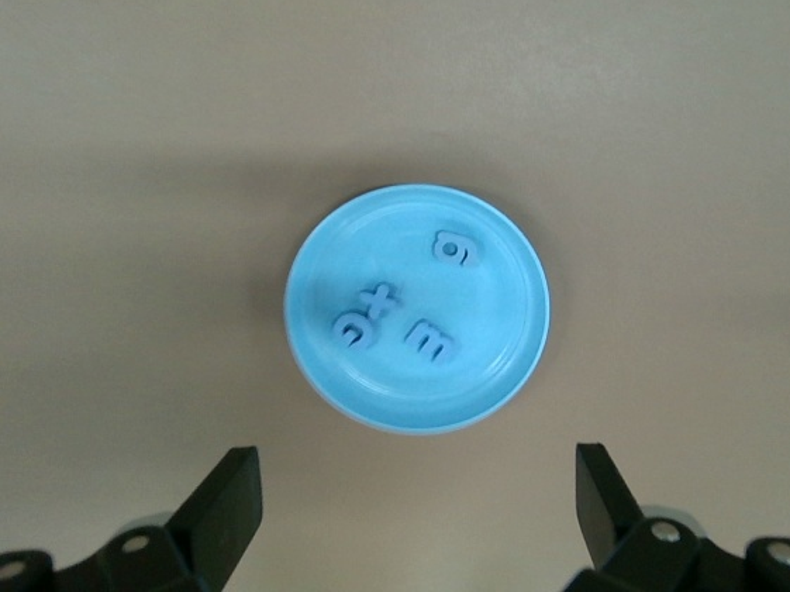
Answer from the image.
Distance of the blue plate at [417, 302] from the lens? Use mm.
The blue plate at [417, 302] sits about 426 millimeters away.
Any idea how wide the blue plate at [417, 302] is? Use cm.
It measures about 19.6 centimeters.
